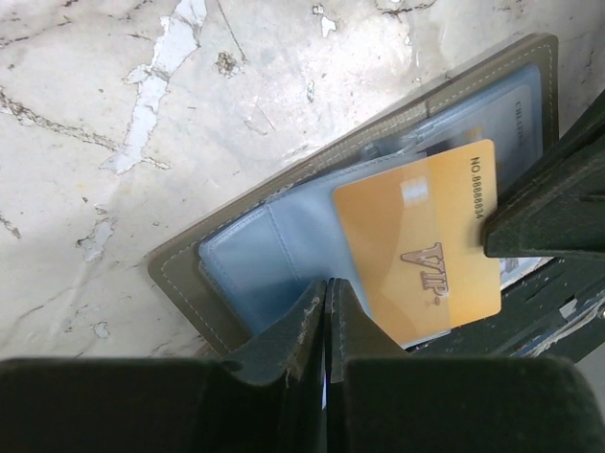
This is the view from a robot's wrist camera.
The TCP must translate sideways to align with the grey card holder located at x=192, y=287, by 43 mm left.
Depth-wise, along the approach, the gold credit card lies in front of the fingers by 16 mm.
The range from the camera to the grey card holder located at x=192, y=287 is 131 mm.
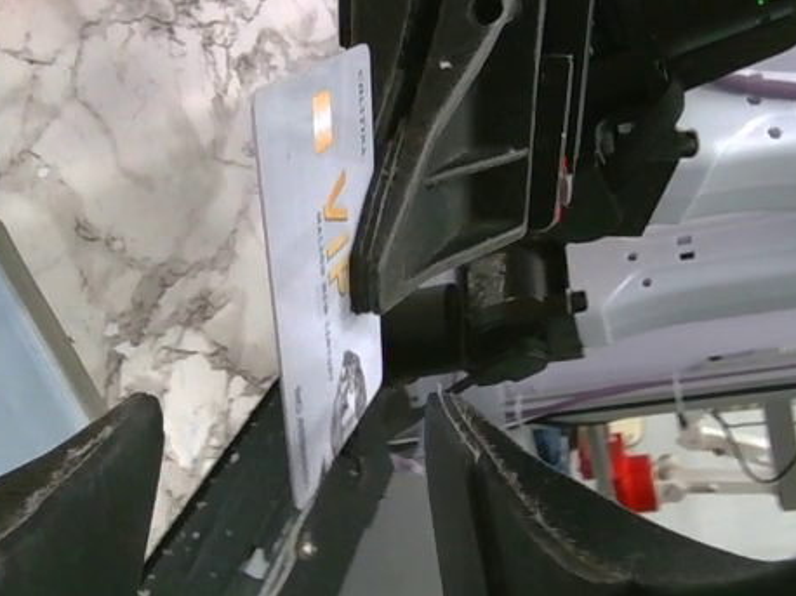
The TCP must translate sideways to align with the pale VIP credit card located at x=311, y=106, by 4 mm right.
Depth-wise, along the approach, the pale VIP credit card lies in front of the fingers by 35 mm.
